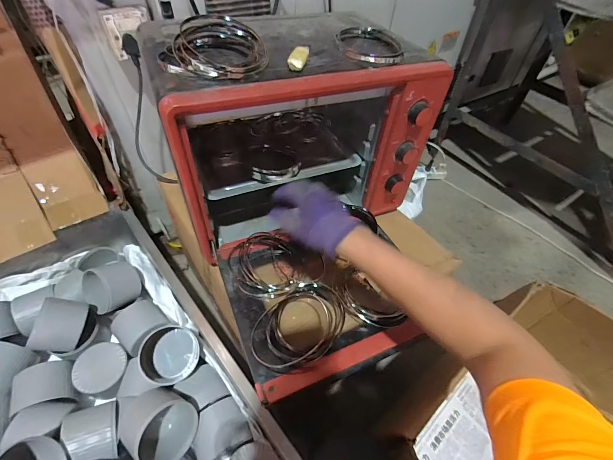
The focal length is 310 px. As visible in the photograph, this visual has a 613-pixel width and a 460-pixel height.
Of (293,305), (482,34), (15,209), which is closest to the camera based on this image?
(293,305)

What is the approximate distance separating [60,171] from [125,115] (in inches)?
9.75

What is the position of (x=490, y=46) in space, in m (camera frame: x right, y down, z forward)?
(0.775, -0.768, 1.294)

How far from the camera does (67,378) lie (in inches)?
25.44

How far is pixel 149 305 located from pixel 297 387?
0.505 m

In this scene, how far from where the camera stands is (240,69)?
1.261 feet

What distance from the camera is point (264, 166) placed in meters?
0.596

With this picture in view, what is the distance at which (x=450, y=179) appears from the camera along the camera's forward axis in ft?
4.486

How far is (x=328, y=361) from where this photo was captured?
1.444ft

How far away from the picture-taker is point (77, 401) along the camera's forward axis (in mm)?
652

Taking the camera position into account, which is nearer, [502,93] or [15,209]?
[15,209]

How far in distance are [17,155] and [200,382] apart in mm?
747

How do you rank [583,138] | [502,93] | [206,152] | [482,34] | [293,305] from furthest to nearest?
[502,93]
[482,34]
[583,138]
[206,152]
[293,305]

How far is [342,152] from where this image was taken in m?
0.640

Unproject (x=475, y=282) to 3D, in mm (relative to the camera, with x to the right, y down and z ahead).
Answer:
(541, 168, 985)

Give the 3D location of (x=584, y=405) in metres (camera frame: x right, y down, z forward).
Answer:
(0.195, 0.123, 0.217)

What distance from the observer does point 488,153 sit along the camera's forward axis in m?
1.439

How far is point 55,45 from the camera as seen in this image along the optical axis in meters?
0.580

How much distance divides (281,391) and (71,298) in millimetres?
614

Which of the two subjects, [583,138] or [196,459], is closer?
[196,459]

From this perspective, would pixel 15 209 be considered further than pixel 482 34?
No

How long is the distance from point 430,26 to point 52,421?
1461mm

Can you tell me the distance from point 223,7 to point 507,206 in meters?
1.160
